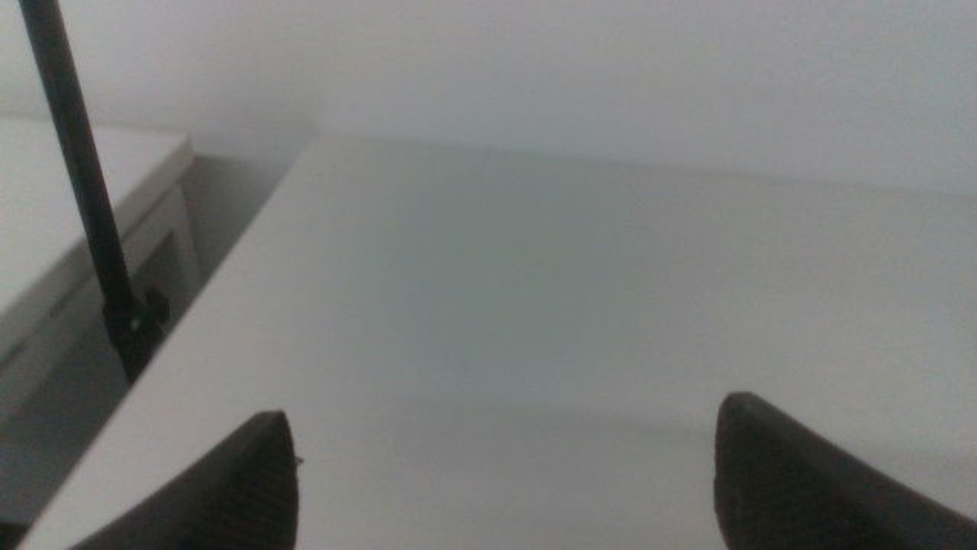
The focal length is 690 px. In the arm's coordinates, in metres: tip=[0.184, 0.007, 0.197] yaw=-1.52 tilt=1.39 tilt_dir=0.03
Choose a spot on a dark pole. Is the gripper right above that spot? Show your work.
Dark pole: at (84, 199)
Spot straight below the gripper: below the picture
Gap right in the picture ≈ -0.253 m
Gap up in the picture ≈ 0.329 m
Picture right, in the arm's axes = (cos(yaw), sin(yaw)) = (cos(-1.52), sin(-1.52)) = (0.051, -0.999)
Picture up, in the arm's axes = (-sin(yaw), cos(yaw)) = (0.999, 0.051)
Move = gap right × picture right + gap up × picture up = -0.253 × (0.051, -0.999) + 0.329 × (0.999, 0.051) = (0.316, 0.270) m
Goal = tip + move = (0.184, 0.007) + (0.316, 0.270) = (0.500, 0.277) m
Distance to move = √(0.316² + 0.270²) = 0.416 m
Lined up (within 0.02 m)? 0.416 ≥ 0.02, so no
